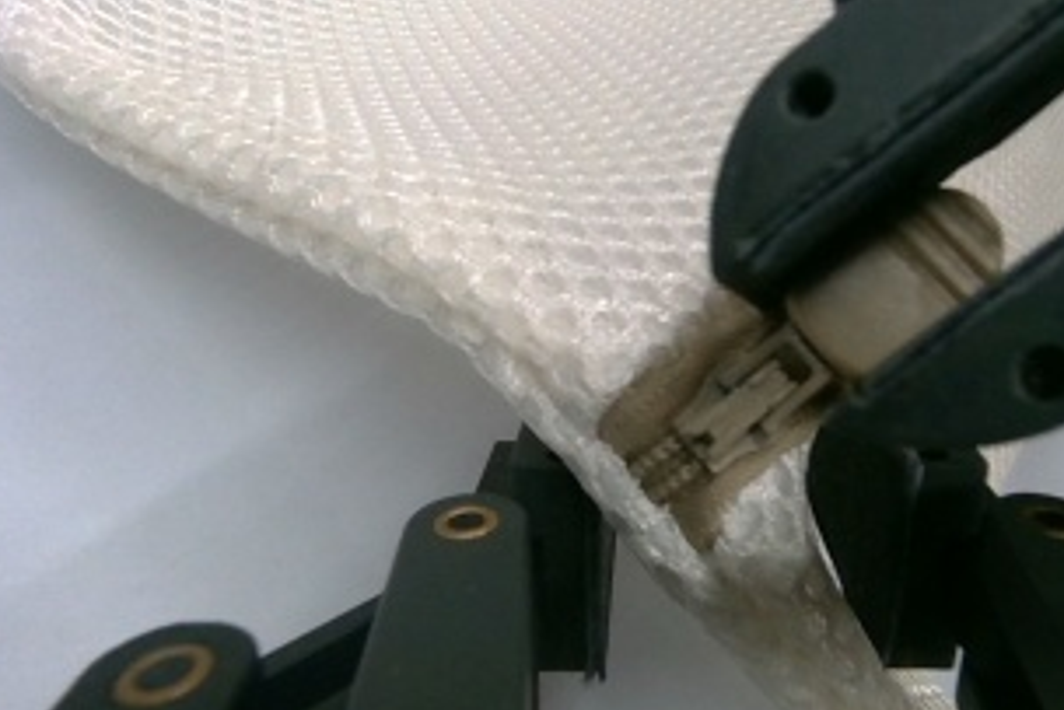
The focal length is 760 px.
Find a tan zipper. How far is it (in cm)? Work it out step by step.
Location: (733, 400)
Opposite edges: (644, 491), (956, 194)
Span in the image = sqrt((956 - 644)^2 + (491 - 194)^2) = 431 px
Physical span ≈ 3.2 cm
Distance from the camera = focal length * physical span / span in the image = 760 * 3.2 / 431 = 5.6 cm
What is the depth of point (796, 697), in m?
0.075
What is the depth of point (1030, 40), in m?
0.043
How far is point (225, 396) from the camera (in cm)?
10.0
